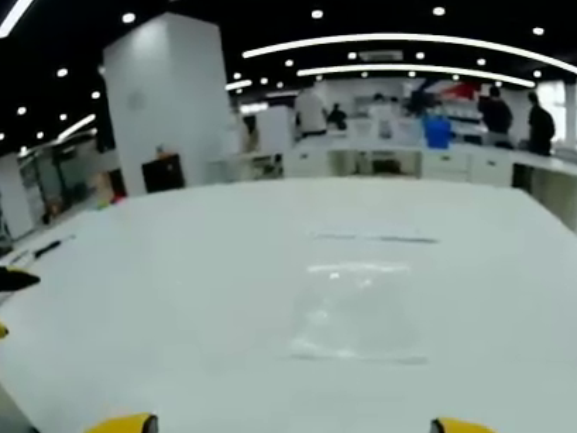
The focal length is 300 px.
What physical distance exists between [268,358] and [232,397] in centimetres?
6.6

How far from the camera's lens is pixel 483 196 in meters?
0.87

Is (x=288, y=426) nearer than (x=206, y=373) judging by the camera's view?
Yes

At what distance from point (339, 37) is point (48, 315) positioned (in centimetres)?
544.1

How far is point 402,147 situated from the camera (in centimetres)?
227.6

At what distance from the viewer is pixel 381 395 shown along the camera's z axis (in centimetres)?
24.1

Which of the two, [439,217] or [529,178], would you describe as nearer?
[439,217]

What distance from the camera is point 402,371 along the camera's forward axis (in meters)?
0.27

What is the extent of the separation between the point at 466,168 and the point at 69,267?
2581 mm

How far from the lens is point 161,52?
240.2 centimetres

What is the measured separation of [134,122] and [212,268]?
108.99 inches

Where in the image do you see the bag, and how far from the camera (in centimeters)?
[353, 303], 39.6 centimeters

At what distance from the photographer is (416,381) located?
0.25m

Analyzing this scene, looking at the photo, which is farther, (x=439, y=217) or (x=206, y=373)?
(x=439, y=217)

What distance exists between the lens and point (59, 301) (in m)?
0.50

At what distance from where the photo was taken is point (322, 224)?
2.333 ft

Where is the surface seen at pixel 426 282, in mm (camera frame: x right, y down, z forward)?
(217, 96, 424)

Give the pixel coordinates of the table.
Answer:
[545,380]

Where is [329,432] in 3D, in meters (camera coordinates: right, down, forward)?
(0.037, 0.187, 0.210)
